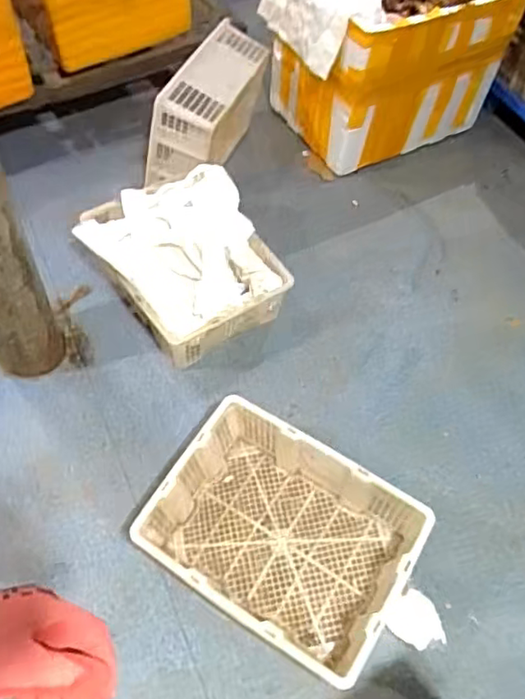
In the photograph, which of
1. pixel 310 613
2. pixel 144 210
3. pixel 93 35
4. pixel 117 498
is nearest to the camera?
pixel 310 613

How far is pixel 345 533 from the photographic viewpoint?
4.171ft

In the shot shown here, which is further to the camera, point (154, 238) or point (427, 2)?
point (427, 2)

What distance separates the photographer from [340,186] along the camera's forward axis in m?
1.884

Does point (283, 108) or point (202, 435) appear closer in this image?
point (202, 435)

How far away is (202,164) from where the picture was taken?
1.621m

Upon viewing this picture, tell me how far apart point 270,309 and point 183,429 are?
367 mm

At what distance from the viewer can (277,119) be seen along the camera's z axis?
1987 millimetres

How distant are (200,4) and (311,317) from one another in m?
1.027

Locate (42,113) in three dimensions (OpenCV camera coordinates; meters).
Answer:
(-0.695, -0.744, 1.929)

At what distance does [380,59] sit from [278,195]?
0.499m

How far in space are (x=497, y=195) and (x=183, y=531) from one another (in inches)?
53.02

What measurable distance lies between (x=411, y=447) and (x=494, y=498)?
206 millimetres

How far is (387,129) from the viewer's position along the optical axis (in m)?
1.819

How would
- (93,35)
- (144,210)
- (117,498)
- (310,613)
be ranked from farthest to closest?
(93,35) > (144,210) > (117,498) > (310,613)

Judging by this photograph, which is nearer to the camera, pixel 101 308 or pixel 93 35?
pixel 101 308

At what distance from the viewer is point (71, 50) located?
6.053 ft

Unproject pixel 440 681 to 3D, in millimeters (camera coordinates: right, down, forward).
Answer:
(330, 614, 1166)

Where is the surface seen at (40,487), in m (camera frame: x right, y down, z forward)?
(-0.490, 0.305, 1.371)

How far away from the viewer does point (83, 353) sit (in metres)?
1.560

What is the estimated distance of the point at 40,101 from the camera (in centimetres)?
178.1

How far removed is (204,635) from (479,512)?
0.637m

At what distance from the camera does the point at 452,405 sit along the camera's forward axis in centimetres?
149.3
